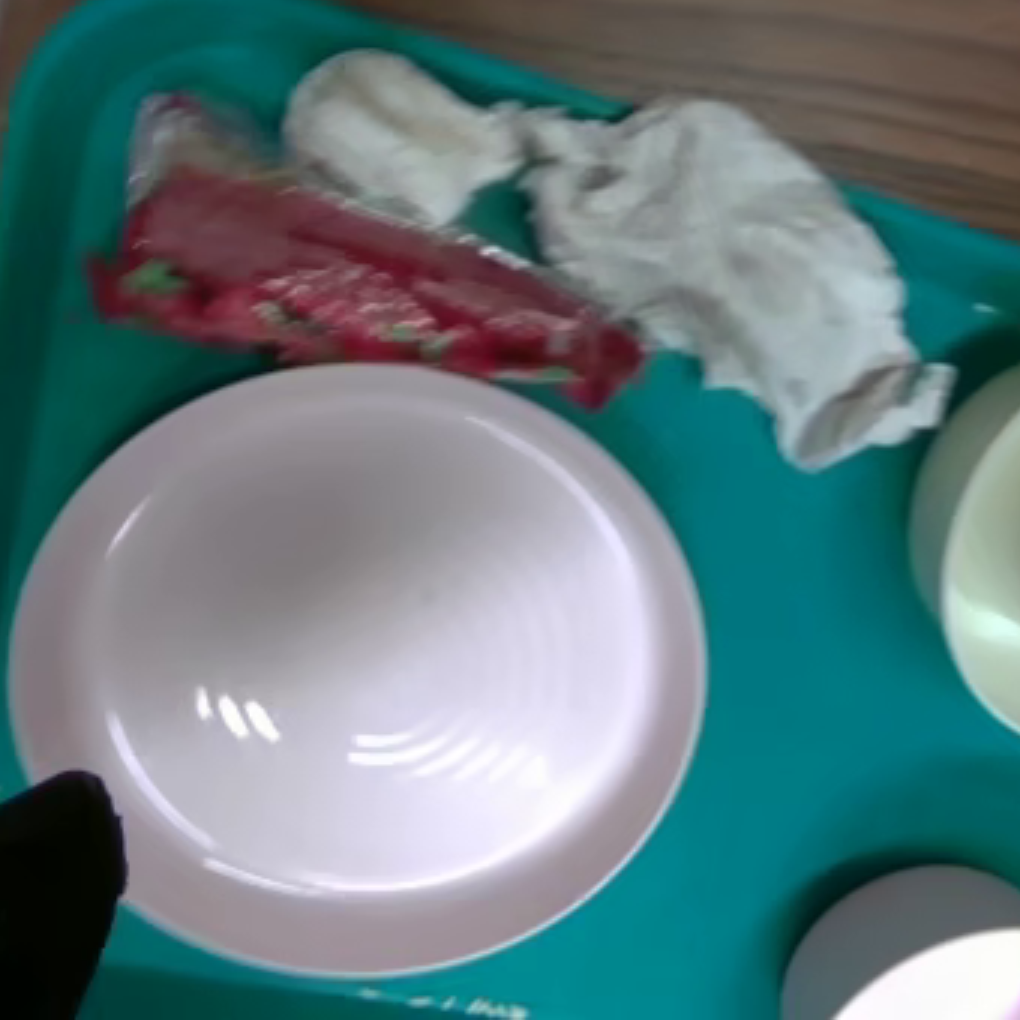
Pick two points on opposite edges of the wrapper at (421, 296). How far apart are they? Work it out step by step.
Real span ≈ 12.8 cm
Endpoints: (130, 201), (640, 368)
Span in pixels = sqrt((640 - 130)^2 + (368 - 201)^2) = 537 px
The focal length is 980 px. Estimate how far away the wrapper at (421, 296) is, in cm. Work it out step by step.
Depth = focal length * real span / span in pixels = 980 * 12.8 / 537 = 23.4 cm
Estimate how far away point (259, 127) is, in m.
0.239
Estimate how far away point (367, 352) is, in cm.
23.7
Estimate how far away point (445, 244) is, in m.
0.235
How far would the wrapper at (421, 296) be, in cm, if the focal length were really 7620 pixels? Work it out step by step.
Depth = focal length * real span / span in pixels = 7620 * 12.8 / 537 = 181.6 cm
